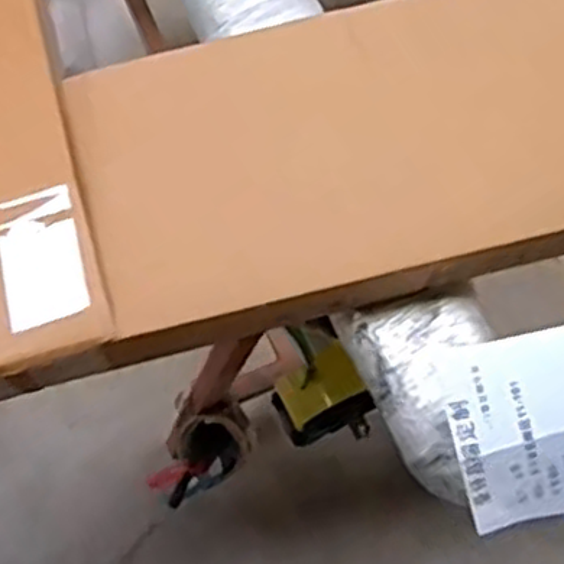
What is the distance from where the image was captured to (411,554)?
1314 mm

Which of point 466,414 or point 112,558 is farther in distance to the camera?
point 112,558

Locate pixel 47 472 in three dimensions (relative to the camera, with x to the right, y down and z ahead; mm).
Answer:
(-346, 277, 1343)

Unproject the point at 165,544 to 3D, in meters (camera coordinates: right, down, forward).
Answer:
(-0.171, 0.380, 1.352)

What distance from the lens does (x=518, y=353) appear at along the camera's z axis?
0.409m

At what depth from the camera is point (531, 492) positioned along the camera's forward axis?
0.434 m

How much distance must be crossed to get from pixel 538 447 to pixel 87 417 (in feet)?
3.342

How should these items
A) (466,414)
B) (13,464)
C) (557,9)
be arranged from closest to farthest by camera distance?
(466,414) → (557,9) → (13,464)

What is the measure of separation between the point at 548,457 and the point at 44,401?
3.359ft

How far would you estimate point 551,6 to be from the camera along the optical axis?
0.554 meters

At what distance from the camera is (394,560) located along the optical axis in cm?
131.5

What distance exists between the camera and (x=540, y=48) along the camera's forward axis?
556 mm

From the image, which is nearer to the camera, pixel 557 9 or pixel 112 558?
pixel 557 9

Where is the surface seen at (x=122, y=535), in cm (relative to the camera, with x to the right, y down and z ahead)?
(-23.5, 36.9, 135.3)

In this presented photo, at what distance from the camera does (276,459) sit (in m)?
1.380

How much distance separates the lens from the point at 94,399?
134.1 cm

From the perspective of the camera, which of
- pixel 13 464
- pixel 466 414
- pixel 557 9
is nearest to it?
pixel 466 414

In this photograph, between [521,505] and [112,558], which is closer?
[521,505]

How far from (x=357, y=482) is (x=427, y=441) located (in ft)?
2.674

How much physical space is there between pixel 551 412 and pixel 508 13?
266 millimetres

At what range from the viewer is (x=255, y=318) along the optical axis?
21.06 inches

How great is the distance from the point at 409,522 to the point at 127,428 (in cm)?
42.7

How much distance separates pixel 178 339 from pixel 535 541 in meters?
0.950
